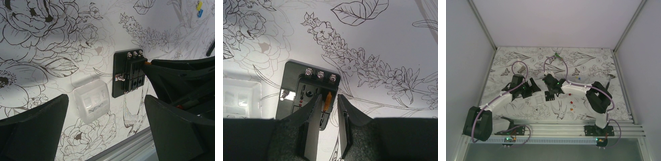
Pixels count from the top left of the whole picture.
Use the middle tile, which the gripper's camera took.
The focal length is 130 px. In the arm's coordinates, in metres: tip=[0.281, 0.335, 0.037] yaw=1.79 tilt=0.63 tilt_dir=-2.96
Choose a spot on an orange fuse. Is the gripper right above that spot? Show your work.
Orange fuse: at (327, 101)
Where the gripper would land: (326, 94)
Gap right in the picture ≈ 0.001 m
Gap up in the picture ≈ -0.007 m
Picture right, in the arm's axes = (cos(yaw), sin(yaw)) = (cos(1.79), sin(1.79)) = (-0.217, 0.976)
Picture up, in the arm's axes = (-sin(yaw), cos(yaw)) = (-0.976, -0.217)
Move = gap right · picture right + gap up · picture up = 0.001 · (-0.217, 0.976) + (-0.007) · (-0.976, -0.217) = (0.007, 0.002) m
Target = tip + move = (0.281, 0.335) + (0.007, 0.002) = (0.288, 0.337) m
Length of the move = √(0.007² + 0.002²) = 0.007 m
Lined up (within 0.02 m)? 0.007 < 0.02, so yes
